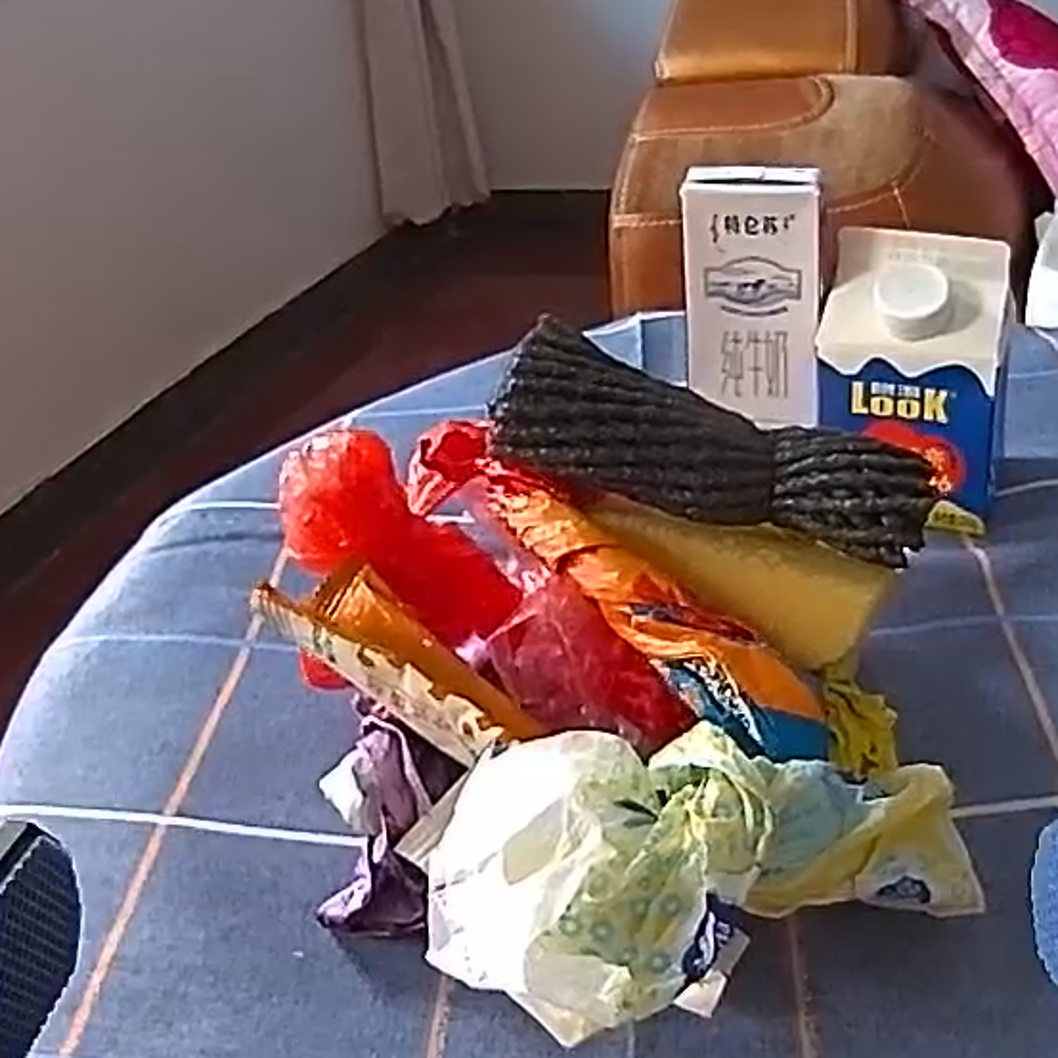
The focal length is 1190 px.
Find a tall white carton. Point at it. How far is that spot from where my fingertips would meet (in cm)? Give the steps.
Where the fingertips would meet: at (552, 815), depth ≈ 12.9 cm
Tall white carton: at (754, 222), depth ≈ 44.1 cm
Ahead = object depth - fingertip depth = 44.1 - 12.9 = 31.2 cm
Right of the fingertips ≈ 8.0 cm
Down from the fingertips ≈ -13.9 cm
Distance = √(ahead² + right² + down²) = √(31.2² + 8.0² + (-13.9)²) = 35.1 cm
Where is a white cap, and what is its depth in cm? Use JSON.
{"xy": [915, 291], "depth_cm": 42.1}
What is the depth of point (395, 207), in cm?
266.2
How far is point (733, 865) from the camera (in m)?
0.23
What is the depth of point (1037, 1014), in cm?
25.0
